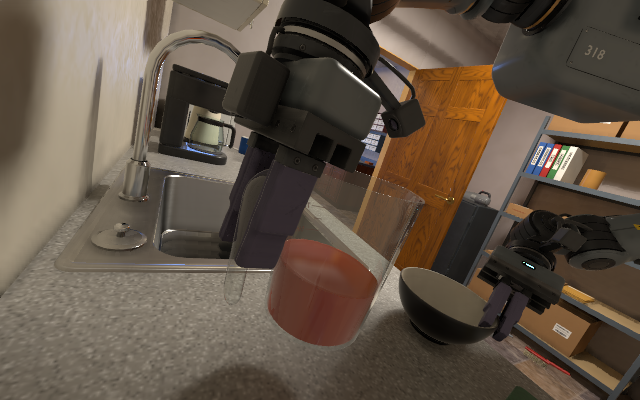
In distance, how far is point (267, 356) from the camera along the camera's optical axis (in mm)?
290

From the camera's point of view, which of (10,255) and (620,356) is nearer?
(10,255)

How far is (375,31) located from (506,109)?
1863 millimetres

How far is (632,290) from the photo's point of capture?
2074mm

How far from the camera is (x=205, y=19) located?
179.7 cm

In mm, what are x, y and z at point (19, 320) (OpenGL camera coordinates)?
(-278, -111, -245)

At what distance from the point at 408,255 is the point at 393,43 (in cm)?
196.8

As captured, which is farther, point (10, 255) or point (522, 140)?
point (522, 140)

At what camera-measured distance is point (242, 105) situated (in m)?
0.14

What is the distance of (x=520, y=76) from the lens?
56.6cm

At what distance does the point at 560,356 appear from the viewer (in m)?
2.06

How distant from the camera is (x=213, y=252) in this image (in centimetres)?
77.2

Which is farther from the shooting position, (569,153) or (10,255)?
(569,153)

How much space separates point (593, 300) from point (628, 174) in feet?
3.52

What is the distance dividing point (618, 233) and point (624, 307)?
2.67m

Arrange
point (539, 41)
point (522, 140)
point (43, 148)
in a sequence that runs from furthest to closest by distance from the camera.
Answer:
point (522, 140) > point (539, 41) > point (43, 148)

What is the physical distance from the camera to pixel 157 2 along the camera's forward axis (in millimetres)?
1002

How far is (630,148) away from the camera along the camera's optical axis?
82.05 inches

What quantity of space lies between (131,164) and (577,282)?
3.31 meters

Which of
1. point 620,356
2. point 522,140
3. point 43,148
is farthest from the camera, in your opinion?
point 522,140

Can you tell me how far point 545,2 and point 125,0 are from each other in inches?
32.25

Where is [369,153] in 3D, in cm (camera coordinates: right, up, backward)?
(94.2, 88.5, -505.1)

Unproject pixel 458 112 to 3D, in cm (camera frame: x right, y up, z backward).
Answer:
(115.6, 73.1, -221.7)
